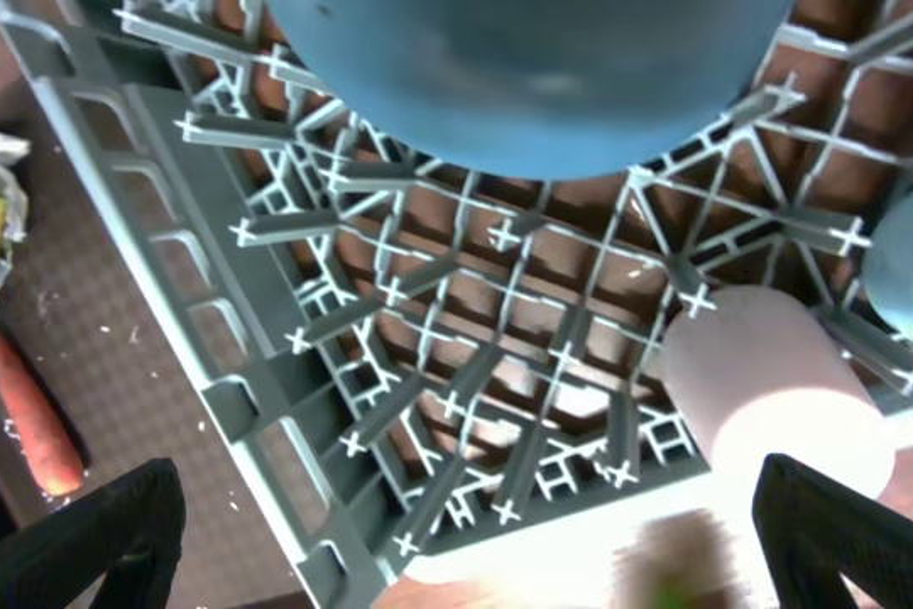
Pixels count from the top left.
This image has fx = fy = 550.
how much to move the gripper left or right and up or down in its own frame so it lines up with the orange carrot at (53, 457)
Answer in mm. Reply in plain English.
Shift 314 millimeters left and 201 millimeters down.
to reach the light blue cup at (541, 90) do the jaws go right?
Yes
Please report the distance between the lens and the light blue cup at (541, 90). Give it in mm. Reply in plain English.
Looks like 156 millimeters.
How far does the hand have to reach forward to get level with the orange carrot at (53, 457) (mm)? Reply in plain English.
The orange carrot at (53, 457): 244 millimeters.
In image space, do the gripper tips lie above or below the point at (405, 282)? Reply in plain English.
The gripper tips appear below the point at (405, 282) in the picture.
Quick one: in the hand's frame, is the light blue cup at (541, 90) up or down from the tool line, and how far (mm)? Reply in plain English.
You'd move 61 millimeters up.
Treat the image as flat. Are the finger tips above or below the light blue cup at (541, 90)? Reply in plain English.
The finger tips appear below the light blue cup at (541, 90) in the image.
